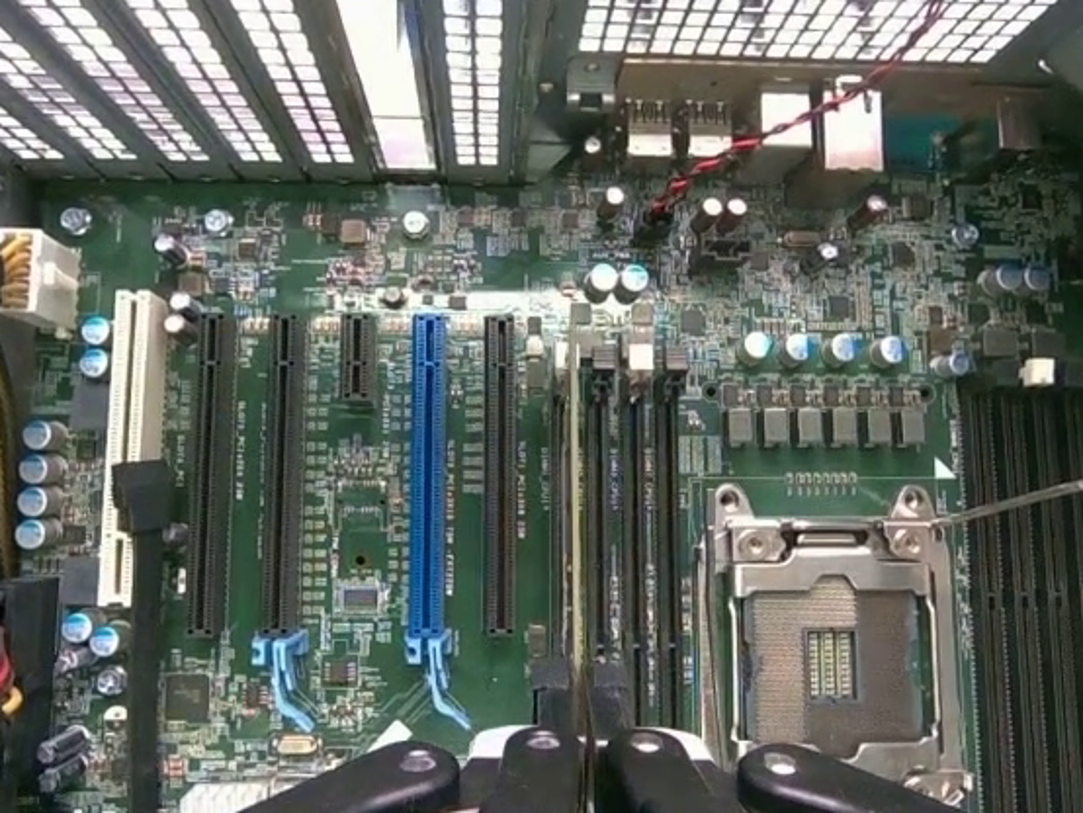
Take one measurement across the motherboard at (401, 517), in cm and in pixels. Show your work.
True span ≈ 26.2 cm
Edges: (60, 524), (957, 507)
Apparent span = √((957 - 60)² + (524 - 507)²) = 897 px
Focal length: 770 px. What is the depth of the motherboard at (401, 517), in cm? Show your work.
Distance from the camera = focal length × true span / apparent span = 770 × 26.2 / 897 = 22.5 cm
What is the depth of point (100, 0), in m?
0.146
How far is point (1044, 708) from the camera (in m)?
0.222
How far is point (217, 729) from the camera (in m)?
0.212
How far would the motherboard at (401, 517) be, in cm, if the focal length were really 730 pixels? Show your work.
Distance from the camera = focal length × true span / apparent span = 730 × 26.2 / 897 = 21.3 cm
